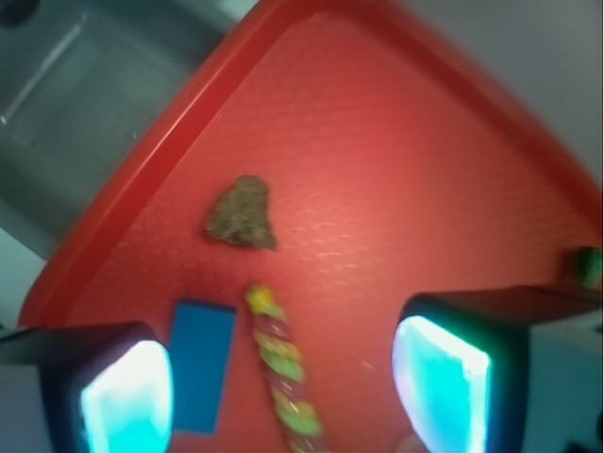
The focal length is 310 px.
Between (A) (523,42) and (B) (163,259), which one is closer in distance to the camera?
(B) (163,259)

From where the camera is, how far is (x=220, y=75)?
0.535 feet

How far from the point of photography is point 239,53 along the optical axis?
16.6 cm

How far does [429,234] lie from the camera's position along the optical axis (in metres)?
0.180

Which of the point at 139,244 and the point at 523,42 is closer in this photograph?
the point at 139,244

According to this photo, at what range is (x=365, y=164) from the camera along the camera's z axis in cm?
17.9

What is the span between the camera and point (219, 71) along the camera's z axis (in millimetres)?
161

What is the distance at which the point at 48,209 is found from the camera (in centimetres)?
15.9

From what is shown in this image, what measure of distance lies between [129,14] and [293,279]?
185 mm

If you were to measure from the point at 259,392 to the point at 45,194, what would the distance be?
15.4 centimetres

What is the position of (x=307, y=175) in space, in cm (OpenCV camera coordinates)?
(1.1, -3.1, 17.3)

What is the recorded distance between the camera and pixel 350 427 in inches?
6.40

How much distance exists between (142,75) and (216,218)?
10.4 cm

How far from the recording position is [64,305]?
0.146m

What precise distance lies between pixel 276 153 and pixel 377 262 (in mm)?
83

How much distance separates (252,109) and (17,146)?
0.134 m

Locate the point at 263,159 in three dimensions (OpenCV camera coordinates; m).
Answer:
(-0.013, -0.039, 0.171)

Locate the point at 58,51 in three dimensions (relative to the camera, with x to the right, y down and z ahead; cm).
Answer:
(-13.6, -10.6, 16.9)

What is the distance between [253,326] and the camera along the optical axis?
0.495ft
